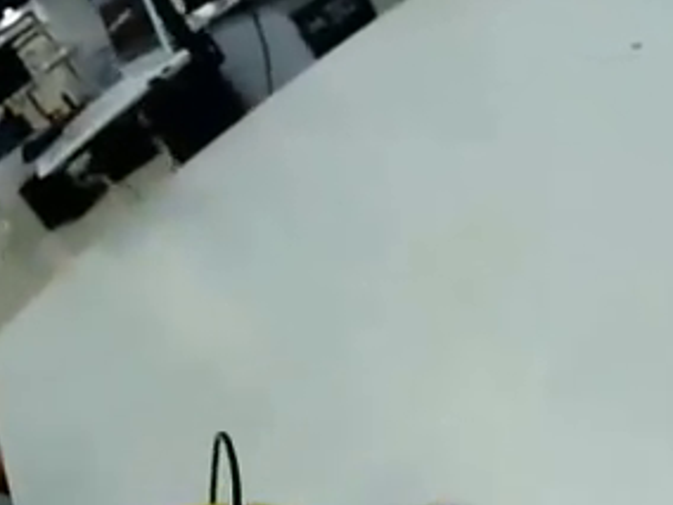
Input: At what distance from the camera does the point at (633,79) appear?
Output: About 0.331 m from the camera.
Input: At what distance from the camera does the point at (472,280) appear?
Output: About 0.255 m from the camera.
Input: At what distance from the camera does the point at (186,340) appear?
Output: About 0.317 m from the camera.
